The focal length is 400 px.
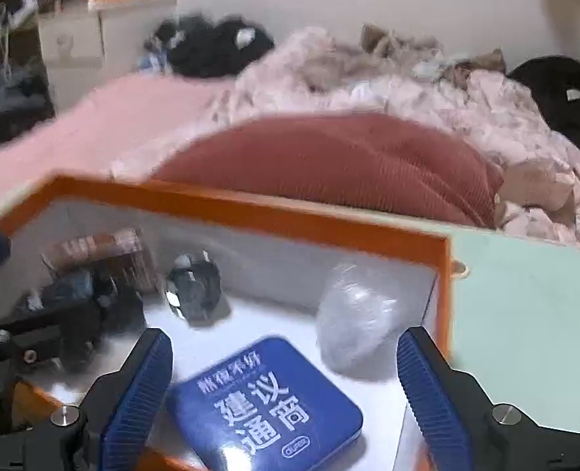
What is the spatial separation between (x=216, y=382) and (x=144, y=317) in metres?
0.08

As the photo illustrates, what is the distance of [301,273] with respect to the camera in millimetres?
211

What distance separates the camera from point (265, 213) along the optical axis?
0.658ft

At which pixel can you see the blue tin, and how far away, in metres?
(265, 413), 0.142 metres

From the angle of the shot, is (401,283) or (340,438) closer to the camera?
(340,438)

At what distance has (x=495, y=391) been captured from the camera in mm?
179

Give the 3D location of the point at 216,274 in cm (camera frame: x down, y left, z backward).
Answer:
(2.2, 4.0, -21.6)

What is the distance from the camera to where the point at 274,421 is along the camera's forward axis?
0.14 metres

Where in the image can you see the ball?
[196, 286]

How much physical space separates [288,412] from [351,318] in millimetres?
57

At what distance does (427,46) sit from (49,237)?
1.04 m

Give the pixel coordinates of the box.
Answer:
(441,283)

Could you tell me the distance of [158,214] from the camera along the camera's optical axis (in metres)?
0.22

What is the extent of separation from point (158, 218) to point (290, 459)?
15.3cm

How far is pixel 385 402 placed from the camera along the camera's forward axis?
0.18 metres

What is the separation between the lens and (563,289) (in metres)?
0.24

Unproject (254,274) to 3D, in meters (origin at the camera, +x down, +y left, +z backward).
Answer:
(0.022, 0.020, -0.222)

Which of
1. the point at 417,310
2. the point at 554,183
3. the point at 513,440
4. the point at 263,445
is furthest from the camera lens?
the point at 554,183

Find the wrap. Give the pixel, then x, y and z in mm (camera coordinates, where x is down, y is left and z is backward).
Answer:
(356, 322), at (40, -31, -182)

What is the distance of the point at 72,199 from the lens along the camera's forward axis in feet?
0.79

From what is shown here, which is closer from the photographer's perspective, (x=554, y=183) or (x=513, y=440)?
(x=513, y=440)
